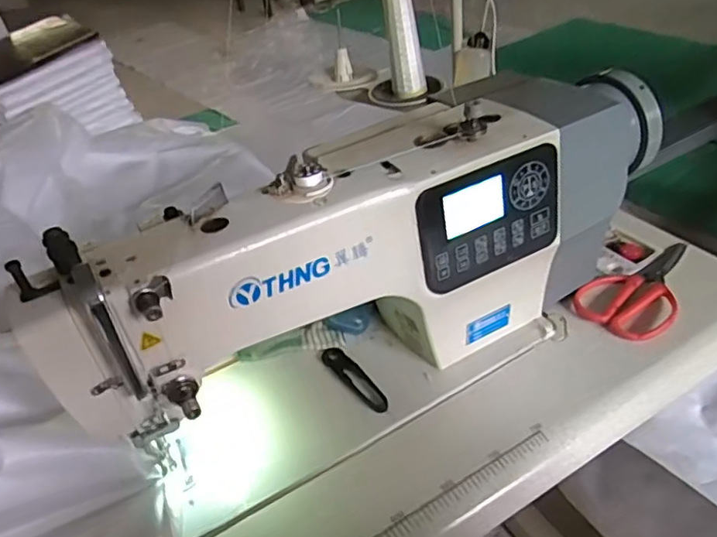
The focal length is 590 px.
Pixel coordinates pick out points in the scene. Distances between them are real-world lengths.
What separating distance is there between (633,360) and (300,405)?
337 millimetres

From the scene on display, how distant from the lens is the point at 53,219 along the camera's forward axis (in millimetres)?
1031

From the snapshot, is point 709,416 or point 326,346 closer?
point 326,346

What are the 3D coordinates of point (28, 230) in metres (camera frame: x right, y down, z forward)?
(-0.533, -0.061, 0.948)

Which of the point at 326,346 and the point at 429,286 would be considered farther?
the point at 326,346

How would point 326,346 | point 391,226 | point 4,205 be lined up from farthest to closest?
point 4,205
point 326,346
point 391,226

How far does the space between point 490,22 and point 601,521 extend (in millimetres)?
815

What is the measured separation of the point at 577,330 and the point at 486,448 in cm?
18.1

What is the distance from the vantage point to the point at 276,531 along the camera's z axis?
0.484 metres

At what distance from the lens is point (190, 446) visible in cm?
56.4

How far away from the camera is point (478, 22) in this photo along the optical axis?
81.5cm

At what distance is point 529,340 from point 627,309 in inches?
4.49

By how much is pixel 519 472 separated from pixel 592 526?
0.620 m

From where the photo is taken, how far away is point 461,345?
607 millimetres

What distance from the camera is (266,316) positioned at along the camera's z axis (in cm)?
47.0

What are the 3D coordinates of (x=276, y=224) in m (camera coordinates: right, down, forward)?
(-0.062, -0.034, 0.443)

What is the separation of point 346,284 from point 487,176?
0.500ft

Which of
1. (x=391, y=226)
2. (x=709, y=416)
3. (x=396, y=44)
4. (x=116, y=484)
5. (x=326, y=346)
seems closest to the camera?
(x=391, y=226)

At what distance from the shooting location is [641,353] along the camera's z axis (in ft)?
1.936

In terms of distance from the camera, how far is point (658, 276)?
0.676m

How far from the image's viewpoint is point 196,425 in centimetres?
58.0

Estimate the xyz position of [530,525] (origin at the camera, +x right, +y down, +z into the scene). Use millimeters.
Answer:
(336, 503, 1144)

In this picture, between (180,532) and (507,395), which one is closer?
(180,532)
